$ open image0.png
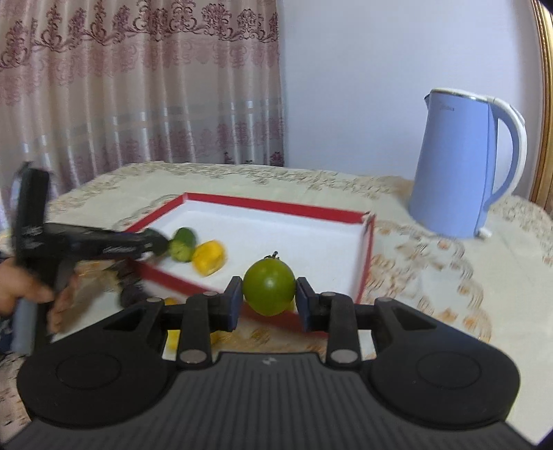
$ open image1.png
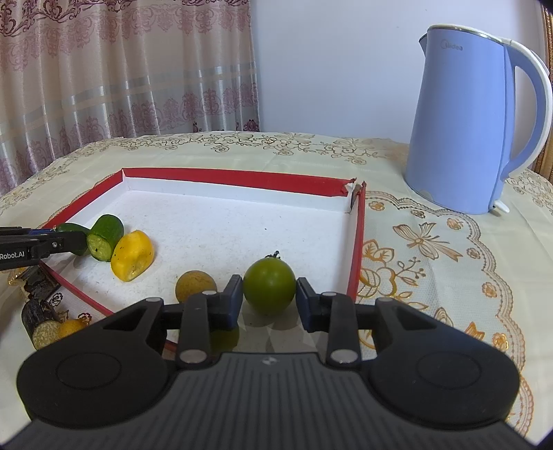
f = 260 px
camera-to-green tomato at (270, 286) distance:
13.2 cm
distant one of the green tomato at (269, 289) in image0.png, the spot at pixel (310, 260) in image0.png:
the spot at pixel (310, 260) in image0.png
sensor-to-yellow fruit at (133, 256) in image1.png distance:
19.1 cm
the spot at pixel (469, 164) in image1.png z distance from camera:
23.3 cm
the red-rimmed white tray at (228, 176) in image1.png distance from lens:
28.3 cm
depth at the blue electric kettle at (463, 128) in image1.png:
22.2 cm
